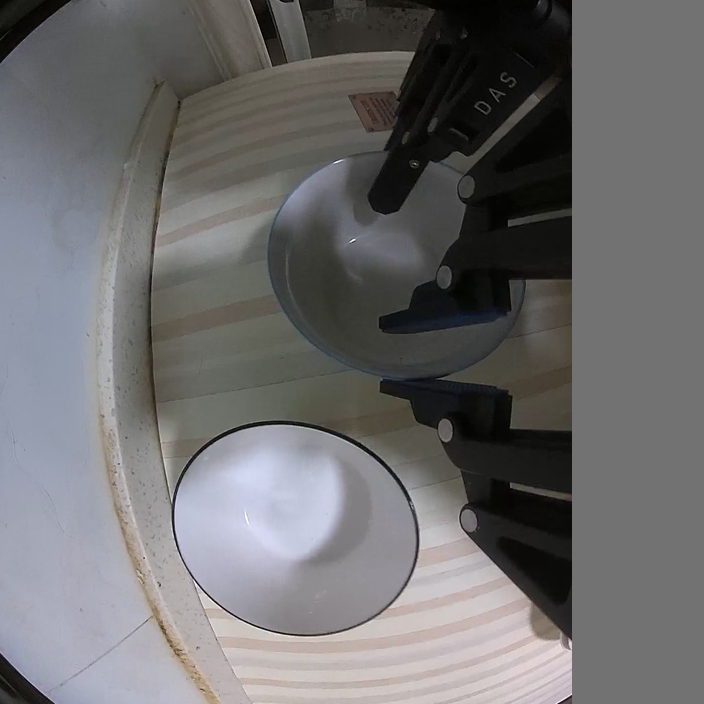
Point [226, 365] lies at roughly 23 cm from the camera.
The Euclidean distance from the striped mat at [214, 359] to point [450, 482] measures 20 cm.
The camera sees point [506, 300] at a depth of 6 cm.
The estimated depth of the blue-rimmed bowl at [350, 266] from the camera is 15 cm.
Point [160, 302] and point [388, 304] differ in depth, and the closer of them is point [388, 304].
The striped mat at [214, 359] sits 23 cm from the camera.
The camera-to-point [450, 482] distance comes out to 17 cm.
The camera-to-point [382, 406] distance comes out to 19 cm.
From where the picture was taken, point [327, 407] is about 20 cm away.
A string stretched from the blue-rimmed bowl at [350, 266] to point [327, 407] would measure 10 cm.
